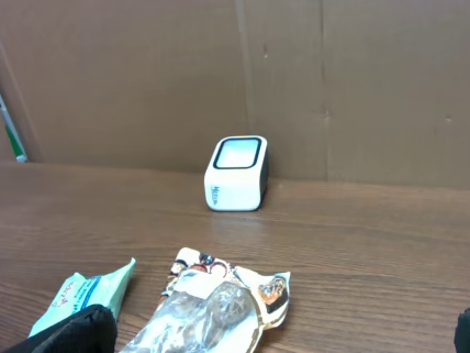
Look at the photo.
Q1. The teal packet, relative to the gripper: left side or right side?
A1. Left, I think.

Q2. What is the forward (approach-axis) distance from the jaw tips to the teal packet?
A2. 8.6 inches or so.

